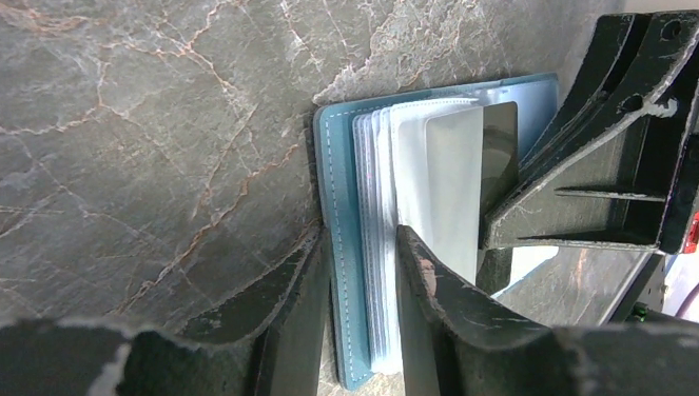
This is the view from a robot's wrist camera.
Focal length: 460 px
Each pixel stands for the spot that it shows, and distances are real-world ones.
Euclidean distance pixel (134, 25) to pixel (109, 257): 6 centimetres.
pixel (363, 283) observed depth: 16 centimetres.
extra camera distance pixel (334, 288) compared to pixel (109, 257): 5 centimetres.
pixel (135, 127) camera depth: 11 centimetres.
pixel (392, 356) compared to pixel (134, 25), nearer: Pixel (134, 25).
